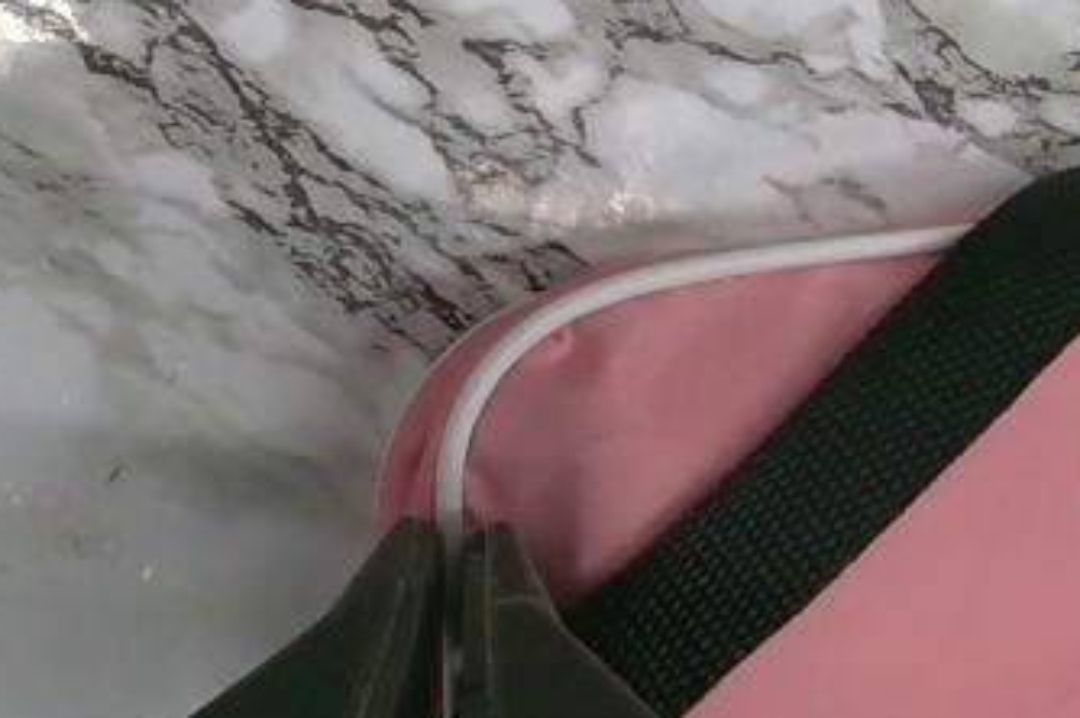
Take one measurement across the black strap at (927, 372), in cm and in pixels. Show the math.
Actual size ≈ 1.9 cm
Endpoints: (878, 320), (982, 431)
Apparent size = √((982 - 878)² + (431 - 320)²) = 152 px
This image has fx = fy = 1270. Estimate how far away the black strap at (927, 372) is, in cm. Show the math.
Distance = focal length · actual size / apparent size = 1270 · 1.9 / 152 = 15.9 cm
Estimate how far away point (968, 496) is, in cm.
17.1
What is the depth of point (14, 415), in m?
0.150
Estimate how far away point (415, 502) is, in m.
0.158
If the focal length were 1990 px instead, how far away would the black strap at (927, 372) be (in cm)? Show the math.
Distance = focal length · actual size / apparent size = 1990 · 1.9 / 152 = 24.9 cm
